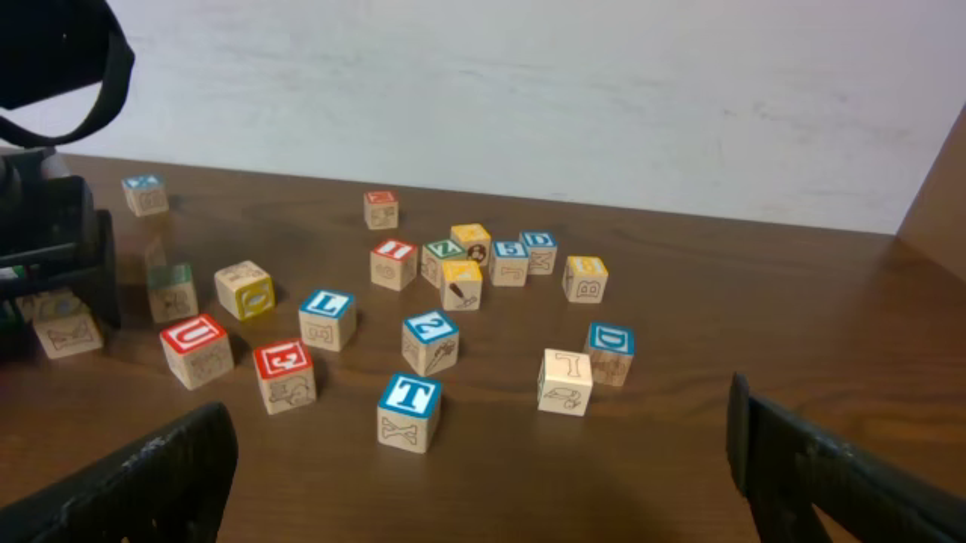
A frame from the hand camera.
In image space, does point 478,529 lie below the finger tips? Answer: yes
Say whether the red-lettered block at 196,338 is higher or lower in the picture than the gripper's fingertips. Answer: higher
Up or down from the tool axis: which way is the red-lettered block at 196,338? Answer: down
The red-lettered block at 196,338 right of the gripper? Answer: no
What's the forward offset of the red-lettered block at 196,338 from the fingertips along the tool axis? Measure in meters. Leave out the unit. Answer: 0.186
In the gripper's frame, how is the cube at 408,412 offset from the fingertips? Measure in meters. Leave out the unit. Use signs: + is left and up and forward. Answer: [0.040, -0.114, 0.143]
